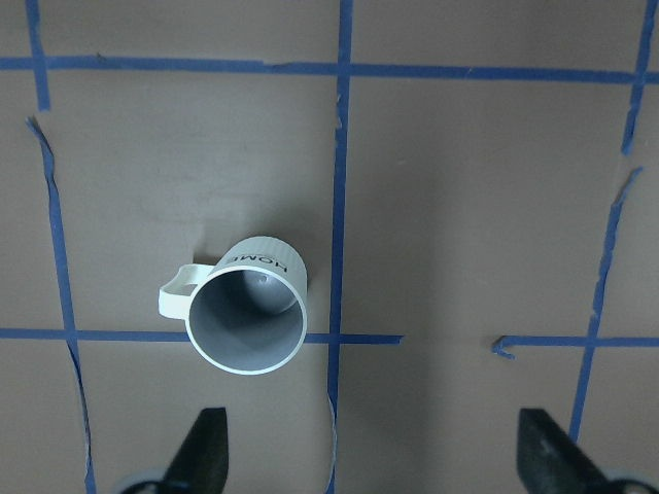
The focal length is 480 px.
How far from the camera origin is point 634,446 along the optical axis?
0.494 m

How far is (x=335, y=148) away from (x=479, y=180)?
0.412ft

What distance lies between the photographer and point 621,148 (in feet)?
1.327

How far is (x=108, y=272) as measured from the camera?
1.385 ft

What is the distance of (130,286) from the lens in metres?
0.426

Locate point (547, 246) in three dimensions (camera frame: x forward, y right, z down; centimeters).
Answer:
(43.1, 18.7, 0.0)

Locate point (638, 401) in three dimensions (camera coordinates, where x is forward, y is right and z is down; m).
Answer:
(0.476, 0.298, 0.154)

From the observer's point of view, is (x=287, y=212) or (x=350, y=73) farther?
(x=287, y=212)

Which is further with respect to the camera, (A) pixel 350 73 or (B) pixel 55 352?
(B) pixel 55 352

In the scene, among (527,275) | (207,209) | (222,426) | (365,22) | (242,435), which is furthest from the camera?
(242,435)

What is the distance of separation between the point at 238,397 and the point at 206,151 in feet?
0.763

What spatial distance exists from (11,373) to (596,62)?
578mm

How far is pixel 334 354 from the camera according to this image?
451 millimetres

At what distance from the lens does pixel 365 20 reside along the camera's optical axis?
1.203 feet

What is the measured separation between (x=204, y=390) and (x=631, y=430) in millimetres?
429

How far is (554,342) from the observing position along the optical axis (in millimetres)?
456

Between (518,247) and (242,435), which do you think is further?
(242,435)

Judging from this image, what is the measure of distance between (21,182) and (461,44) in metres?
0.374

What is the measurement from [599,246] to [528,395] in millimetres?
160

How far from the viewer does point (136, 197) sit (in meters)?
0.403

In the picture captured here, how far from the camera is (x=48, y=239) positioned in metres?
0.413

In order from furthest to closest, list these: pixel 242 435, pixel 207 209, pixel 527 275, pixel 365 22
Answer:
pixel 242 435 → pixel 527 275 → pixel 207 209 → pixel 365 22

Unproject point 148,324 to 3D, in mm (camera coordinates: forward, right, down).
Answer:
(436, -171, 71)
